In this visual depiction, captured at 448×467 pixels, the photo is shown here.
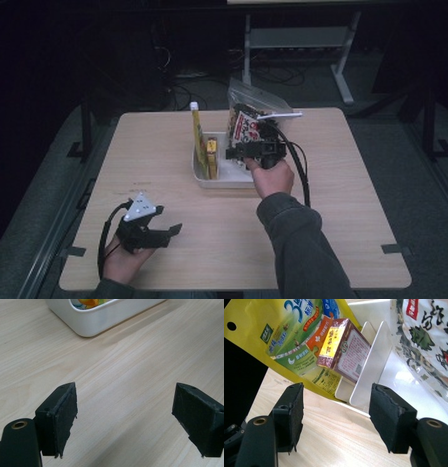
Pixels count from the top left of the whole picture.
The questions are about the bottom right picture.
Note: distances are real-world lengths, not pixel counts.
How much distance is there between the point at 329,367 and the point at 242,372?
28.42 inches

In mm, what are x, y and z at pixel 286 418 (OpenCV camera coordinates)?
(-23, 16, 69)

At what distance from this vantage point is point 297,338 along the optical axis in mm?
165

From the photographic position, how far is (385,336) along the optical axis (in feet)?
0.764

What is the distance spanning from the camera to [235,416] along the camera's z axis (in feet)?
2.387

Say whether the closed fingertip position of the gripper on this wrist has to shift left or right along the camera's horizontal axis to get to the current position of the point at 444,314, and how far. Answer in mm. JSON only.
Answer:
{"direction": "right", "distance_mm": 79}

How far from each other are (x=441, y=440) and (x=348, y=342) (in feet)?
0.440

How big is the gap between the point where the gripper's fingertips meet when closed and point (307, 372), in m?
0.075

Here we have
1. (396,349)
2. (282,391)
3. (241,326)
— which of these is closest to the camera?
(241,326)

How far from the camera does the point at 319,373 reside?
190 mm

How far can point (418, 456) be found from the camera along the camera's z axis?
0.227 feet

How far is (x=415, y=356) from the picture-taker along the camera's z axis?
0.618ft

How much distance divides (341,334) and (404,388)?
13.2 cm

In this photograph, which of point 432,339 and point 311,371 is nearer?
point 432,339

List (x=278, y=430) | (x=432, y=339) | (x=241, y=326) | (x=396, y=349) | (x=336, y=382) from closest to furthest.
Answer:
(x=278, y=430), (x=241, y=326), (x=432, y=339), (x=336, y=382), (x=396, y=349)

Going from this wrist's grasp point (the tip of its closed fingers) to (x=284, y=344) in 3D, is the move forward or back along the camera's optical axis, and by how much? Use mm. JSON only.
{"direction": "forward", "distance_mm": 41}

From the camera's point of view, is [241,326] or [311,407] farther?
[311,407]

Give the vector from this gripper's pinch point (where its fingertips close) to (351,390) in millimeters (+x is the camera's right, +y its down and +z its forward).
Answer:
(25, 5, 126)

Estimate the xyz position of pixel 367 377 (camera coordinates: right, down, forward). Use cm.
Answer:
(4.6, -0.9, 22.6)

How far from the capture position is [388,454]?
0.218 m

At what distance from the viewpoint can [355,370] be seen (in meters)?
0.199

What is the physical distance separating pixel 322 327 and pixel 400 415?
145mm

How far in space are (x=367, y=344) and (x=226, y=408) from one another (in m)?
0.798

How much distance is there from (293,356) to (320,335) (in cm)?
4.6

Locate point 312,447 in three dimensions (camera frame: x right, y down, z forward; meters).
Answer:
(-0.046, 0.125, 0.291)

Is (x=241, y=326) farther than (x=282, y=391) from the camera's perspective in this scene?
No

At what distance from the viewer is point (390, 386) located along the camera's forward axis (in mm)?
245
